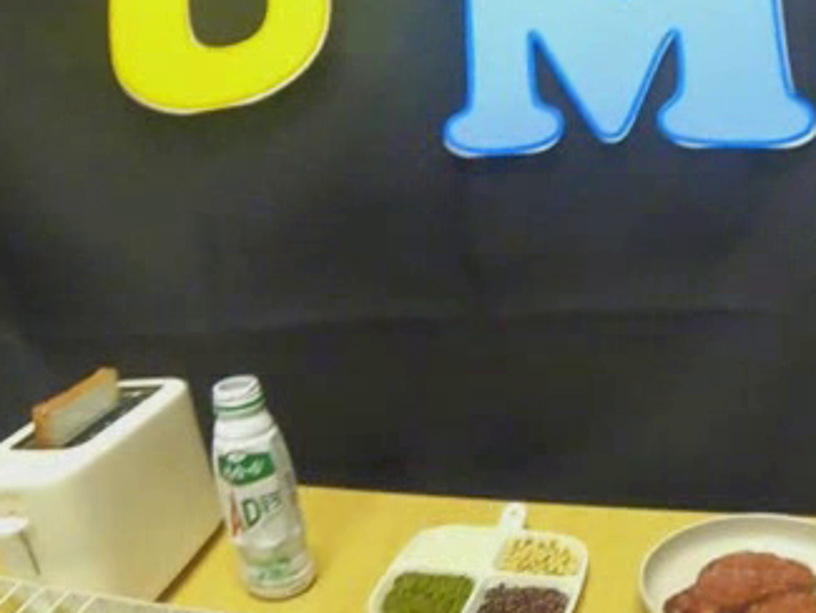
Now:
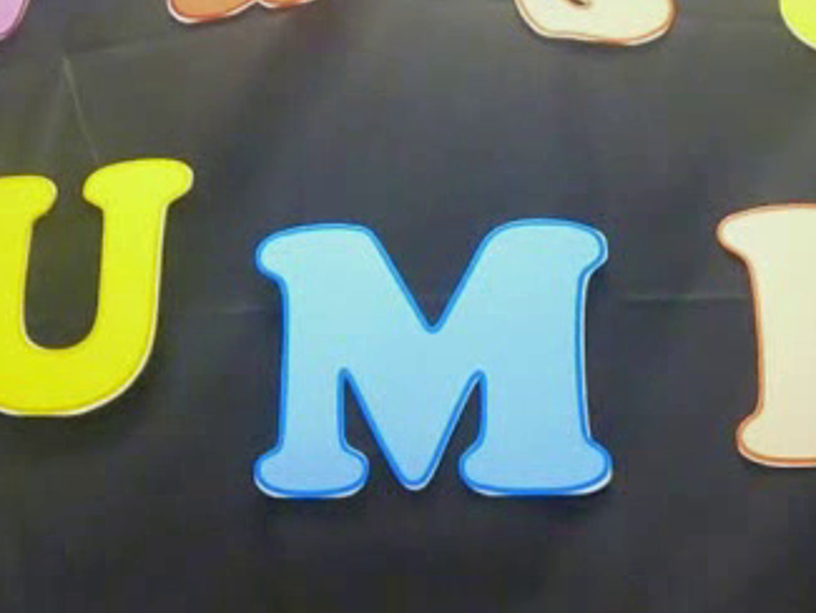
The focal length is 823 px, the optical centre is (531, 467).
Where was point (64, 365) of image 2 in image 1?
[235, 58]
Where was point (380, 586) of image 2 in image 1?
[577, 245]
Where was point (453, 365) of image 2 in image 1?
[645, 24]
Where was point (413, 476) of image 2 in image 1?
[610, 129]
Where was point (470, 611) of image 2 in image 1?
[675, 279]
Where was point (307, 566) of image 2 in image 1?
[501, 227]
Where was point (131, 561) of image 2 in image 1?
[320, 246]
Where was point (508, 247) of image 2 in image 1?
out of view
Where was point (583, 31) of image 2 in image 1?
out of view
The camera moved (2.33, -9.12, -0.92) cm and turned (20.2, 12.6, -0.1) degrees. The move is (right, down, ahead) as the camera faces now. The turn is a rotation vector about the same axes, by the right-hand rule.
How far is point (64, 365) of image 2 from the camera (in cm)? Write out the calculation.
In image 1: (235, 58)
Lens distortion: too large to triangulate
Estimated depth ≈ 75.0 cm
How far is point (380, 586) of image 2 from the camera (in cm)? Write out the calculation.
In image 1: (577, 245)
Lens distortion: too large to triangulate
Estimated depth ≈ 79.1 cm
